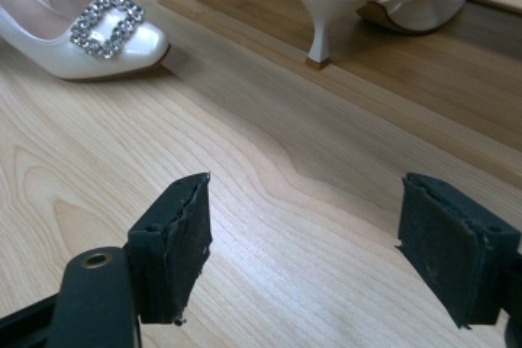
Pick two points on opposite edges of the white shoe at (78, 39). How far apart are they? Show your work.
Real span ≈ 13.1 cm
Opposite edges: (5, 39), (166, 39)
Apparent span = 166 - 5 = 161 px
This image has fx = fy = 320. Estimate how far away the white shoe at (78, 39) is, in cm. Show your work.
Distance = focal length × real span / apparent span = 320 × 13.1 / 161 = 26.0 cm
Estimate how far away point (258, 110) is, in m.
0.248
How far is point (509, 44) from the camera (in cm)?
28.3
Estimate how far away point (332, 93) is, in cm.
25.7
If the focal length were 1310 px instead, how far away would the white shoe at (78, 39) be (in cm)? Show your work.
Distance = focal length × real span / apparent span = 1310 × 13.1 / 161 = 106.6 cm
